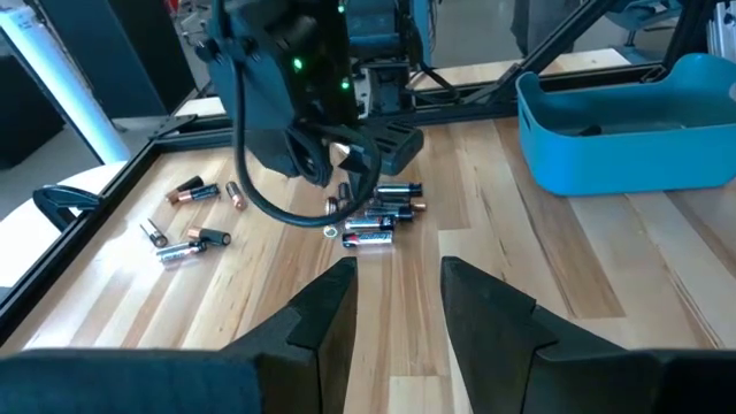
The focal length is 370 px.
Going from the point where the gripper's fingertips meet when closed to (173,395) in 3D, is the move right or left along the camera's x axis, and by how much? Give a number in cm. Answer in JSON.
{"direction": "left", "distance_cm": 3.0}

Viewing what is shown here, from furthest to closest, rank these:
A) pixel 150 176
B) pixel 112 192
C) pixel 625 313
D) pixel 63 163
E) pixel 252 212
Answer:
1. pixel 63 163
2. pixel 150 176
3. pixel 112 192
4. pixel 252 212
5. pixel 625 313

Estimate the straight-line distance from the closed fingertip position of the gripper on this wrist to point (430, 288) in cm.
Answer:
21.8

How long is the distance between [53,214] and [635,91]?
0.722 m

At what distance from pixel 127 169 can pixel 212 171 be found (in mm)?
127

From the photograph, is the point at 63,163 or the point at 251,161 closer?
the point at 251,161

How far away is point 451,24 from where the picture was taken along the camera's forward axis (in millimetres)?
3342

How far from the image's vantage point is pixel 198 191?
0.466 meters

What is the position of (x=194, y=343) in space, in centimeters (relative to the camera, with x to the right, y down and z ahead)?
(-14.9, 11.3, 31.4)

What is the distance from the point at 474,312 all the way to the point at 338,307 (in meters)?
0.030

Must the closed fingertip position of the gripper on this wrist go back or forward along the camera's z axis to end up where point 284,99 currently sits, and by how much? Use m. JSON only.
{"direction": "forward", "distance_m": 0.124}

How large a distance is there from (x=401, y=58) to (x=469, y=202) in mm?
202

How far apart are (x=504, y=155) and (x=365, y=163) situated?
0.203 meters

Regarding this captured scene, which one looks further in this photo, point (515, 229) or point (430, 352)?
point (515, 229)

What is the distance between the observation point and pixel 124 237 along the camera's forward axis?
0.435 m

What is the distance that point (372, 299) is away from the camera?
0.320m

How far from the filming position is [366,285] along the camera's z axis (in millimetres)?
331

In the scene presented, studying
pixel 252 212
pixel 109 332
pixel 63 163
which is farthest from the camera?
pixel 63 163

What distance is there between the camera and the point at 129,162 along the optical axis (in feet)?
1.749

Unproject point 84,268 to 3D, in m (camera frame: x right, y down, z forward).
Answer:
(-0.314, 0.064, 0.404)

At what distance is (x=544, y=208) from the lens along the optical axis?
36.6cm

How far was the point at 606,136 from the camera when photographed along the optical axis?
1.011 feet

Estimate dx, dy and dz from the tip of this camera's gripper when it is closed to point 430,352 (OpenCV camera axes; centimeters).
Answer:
(3.5, 8.7, 16.8)

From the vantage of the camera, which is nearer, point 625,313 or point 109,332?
point 625,313

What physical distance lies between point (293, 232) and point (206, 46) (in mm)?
215

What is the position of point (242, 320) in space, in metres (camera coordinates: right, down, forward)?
(-0.112, 0.096, 0.324)

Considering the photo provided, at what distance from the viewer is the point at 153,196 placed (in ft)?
1.607
